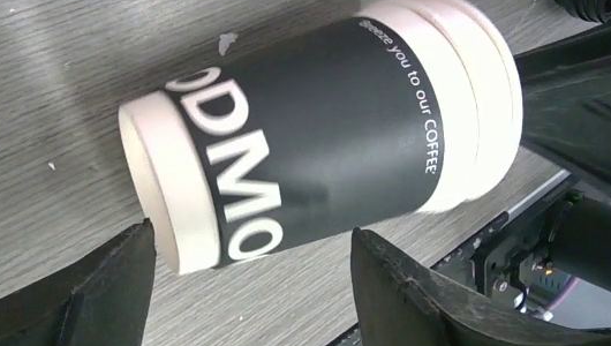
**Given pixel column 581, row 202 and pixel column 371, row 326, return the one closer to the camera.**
pixel column 371, row 326

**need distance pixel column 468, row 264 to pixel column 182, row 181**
29 cm

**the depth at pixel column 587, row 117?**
18 cm

